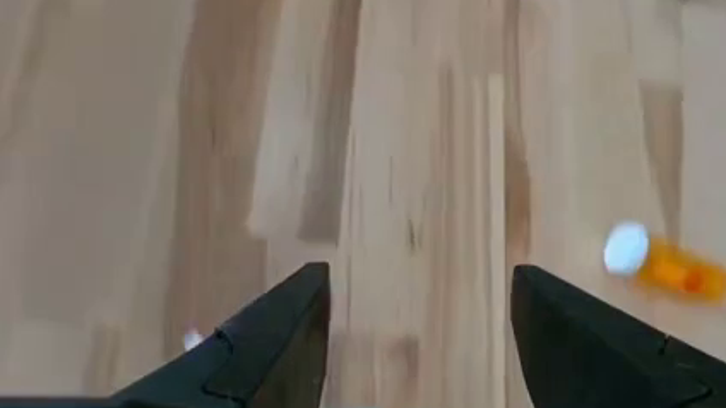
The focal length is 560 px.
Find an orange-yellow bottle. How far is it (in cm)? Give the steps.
Location: (648, 259)
Endpoints: (660, 287), (674, 245)
Apparent size = sqrt((674 - 660)^2 + (287 - 245)^2) = 44 px
Physical size ≈ 2.4 cm
Depth = focal length * physical size / apparent size = 560 * 2.4 / 44 = 30.5 cm
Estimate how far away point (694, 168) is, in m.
0.348
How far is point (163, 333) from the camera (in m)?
0.244
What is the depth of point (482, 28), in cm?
33.8
